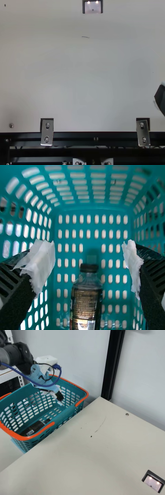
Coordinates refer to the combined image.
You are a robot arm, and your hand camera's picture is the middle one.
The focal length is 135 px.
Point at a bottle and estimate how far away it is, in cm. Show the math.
Pixel: (86, 302)
Endpoints: (71, 296), (101, 298)
Apparent size = sqrt((101 - 71)^2 + (298 - 296)^2) = 30 px
Physical size: about 6.2 cm
Distance from the camera = focal length * physical size / apparent size = 135 * 6.2 / 30 = 27.9 cm
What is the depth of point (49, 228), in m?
0.318
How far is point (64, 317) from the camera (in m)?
0.332
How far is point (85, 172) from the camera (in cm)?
21.6
